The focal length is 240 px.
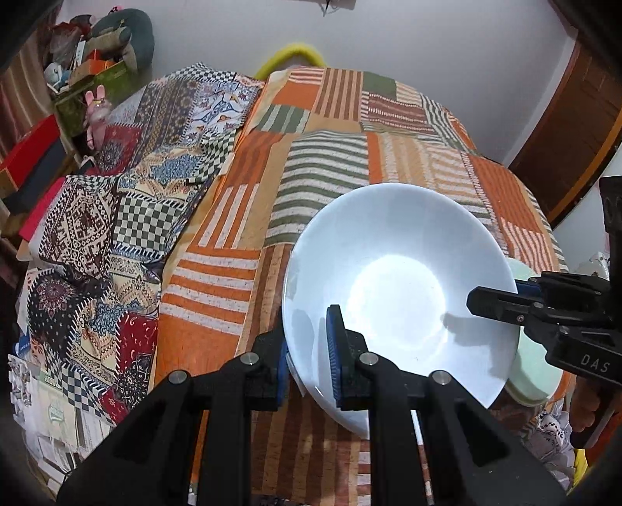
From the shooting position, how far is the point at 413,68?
3.648ft

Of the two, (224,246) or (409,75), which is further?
(409,75)

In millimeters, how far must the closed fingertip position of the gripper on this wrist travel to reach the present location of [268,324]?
90

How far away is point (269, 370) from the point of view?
0.074 m

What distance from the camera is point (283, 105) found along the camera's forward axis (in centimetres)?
49.5

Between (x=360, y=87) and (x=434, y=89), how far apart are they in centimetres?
116.5

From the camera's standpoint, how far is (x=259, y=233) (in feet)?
0.909

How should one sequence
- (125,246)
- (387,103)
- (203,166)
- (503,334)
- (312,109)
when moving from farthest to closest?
(387,103) → (312,109) → (203,166) → (125,246) → (503,334)

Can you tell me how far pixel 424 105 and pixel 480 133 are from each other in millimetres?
1563

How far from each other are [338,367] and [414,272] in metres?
0.102

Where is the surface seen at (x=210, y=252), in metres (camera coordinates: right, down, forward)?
(-0.121, 0.001, 0.267)

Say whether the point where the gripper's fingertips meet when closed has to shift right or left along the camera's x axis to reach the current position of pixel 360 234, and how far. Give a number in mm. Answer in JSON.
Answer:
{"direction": "right", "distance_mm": 30}

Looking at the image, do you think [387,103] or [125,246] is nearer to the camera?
[125,246]

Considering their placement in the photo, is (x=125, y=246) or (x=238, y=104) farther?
(x=238, y=104)

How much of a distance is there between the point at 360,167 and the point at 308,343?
0.282m

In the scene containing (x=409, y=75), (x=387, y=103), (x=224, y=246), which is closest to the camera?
(x=224, y=246)

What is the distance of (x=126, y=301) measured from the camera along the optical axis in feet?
1.101

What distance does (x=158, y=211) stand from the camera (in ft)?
1.268

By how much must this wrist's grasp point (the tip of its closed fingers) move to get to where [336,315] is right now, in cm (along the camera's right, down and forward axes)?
(1.1, -0.6, -2.5)

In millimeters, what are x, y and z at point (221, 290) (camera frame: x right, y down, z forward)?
(-95, 40, 237)

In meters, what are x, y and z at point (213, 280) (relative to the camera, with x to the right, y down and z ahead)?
(-0.107, 0.031, 0.243)

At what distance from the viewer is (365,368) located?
70mm

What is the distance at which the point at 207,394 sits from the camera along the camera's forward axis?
0.198 feet

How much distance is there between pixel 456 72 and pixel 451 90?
16.0 cm

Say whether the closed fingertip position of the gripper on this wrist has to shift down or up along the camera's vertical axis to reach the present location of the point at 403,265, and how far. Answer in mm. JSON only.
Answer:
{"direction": "up", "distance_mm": 26}

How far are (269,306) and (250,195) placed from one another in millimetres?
171

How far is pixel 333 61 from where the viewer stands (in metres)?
1.100
